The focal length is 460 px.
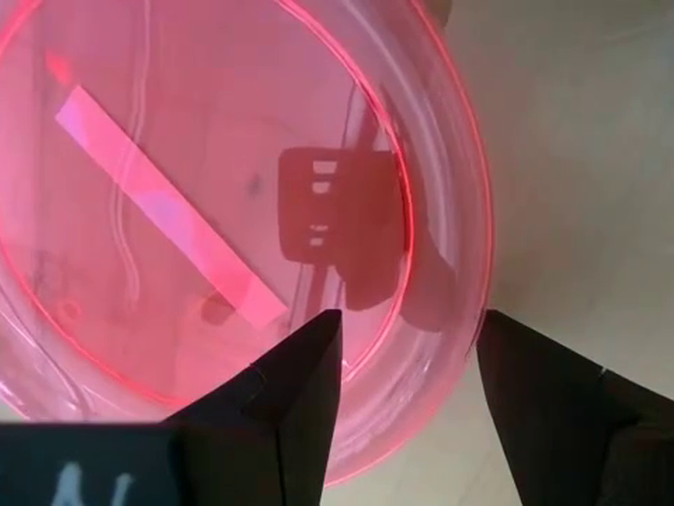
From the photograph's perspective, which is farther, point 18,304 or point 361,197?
point 18,304

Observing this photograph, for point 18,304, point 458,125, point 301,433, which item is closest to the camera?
point 301,433

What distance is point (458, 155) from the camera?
3.71 inches

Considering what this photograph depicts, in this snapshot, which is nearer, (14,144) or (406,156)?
(406,156)

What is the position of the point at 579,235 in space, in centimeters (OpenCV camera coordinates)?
(5.4, -0.4, 9.7)

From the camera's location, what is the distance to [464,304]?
0.105 meters

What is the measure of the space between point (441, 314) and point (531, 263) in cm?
2.4

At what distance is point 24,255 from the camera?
13.7cm

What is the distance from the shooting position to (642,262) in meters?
0.096

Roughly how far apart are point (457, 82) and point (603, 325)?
2.59 inches

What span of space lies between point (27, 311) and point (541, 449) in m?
0.148

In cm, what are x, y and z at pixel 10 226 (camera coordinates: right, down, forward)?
(-9.1, -0.7, 13.5)

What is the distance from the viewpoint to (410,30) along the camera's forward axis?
90 millimetres

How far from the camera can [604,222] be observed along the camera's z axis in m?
0.095

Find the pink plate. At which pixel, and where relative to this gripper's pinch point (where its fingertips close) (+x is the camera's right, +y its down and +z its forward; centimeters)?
[201,211], offset (-5.2, -3.1, 0.7)

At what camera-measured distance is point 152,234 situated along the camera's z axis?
12.2cm

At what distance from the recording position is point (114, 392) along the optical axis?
146 mm

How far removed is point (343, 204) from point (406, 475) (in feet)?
0.262
